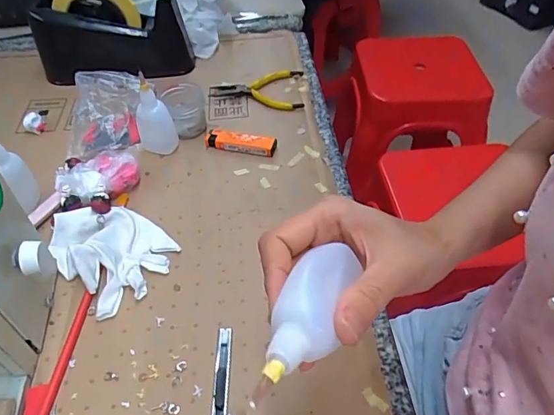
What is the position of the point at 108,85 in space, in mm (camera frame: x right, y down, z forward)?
(-220, -159, 579)

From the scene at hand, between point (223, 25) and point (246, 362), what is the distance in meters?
0.535

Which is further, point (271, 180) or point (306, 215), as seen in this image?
point (271, 180)

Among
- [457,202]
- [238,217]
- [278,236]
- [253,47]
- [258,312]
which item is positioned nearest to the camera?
[278,236]

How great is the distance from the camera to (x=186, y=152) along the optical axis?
522mm

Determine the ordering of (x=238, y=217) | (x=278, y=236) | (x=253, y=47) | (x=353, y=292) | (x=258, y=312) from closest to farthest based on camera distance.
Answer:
(x=353, y=292)
(x=278, y=236)
(x=258, y=312)
(x=238, y=217)
(x=253, y=47)

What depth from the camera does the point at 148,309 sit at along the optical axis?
39.1cm

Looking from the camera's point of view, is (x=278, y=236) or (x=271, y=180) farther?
(x=271, y=180)

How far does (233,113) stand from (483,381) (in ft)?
1.297

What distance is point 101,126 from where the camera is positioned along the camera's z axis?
533 millimetres

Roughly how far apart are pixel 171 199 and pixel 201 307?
0.440ft

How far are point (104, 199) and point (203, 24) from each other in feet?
1.183

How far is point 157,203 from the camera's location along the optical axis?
18.55 inches

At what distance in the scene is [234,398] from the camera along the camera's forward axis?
340 millimetres

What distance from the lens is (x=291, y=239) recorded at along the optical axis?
0.808 feet

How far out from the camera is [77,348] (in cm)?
36.7

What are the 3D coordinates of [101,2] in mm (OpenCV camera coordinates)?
(-234, -273, 590)

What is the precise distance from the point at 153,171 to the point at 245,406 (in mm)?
277

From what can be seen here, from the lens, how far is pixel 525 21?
7.610ft

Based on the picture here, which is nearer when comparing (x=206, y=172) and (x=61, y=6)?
(x=206, y=172)

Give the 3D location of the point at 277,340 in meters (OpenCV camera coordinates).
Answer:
(0.000, 0.057, 0.198)

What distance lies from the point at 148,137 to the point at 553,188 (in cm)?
39.1

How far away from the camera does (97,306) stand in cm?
38.7
